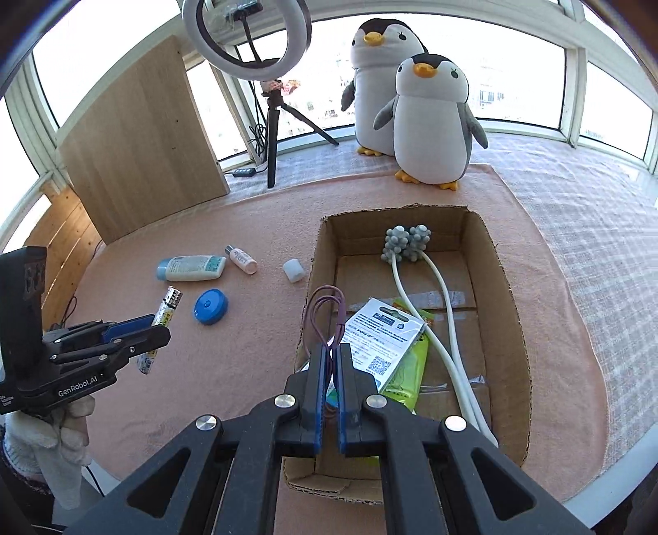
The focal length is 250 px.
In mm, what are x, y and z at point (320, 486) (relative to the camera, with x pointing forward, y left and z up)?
(138, 7, -141)

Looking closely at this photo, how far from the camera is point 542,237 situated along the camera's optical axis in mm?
259

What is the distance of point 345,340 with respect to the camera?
19.8cm

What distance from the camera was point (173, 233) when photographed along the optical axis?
47.7cm

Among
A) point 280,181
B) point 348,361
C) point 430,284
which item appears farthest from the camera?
point 280,181

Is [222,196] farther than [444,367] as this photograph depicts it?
Yes

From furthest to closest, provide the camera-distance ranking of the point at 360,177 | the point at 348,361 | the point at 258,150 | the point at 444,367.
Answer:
1. the point at 258,150
2. the point at 360,177
3. the point at 444,367
4. the point at 348,361

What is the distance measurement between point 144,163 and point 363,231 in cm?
55.7

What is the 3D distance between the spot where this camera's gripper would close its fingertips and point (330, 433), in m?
0.12

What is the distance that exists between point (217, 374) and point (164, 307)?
113 millimetres

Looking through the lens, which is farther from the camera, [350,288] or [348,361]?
[350,288]

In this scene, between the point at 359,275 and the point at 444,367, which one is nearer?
the point at 444,367

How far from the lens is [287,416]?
7.3 centimetres

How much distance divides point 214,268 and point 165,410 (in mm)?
210

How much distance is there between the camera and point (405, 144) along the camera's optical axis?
1.052 ft

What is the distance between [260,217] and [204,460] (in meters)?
0.41

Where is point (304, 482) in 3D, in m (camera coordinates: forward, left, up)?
(0.140, 0.018, -0.140)

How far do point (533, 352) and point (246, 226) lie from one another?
44.7 centimetres

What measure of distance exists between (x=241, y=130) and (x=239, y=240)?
0.30 m

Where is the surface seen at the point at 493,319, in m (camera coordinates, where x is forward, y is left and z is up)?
(0.197, -0.149, -0.031)

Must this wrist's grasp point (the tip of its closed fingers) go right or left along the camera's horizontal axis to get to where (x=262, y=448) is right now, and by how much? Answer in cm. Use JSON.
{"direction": "left", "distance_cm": 1.9}

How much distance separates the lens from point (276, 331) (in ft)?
0.91

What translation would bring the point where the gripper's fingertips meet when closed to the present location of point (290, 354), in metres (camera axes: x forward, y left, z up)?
(0.129, 0.043, -0.036)

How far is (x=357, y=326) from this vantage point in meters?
0.21

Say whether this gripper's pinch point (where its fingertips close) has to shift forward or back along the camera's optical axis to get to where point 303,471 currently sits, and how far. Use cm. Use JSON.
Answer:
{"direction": "forward", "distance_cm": 3.0}

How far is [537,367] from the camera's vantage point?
0.593ft

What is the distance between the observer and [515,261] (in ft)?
0.83
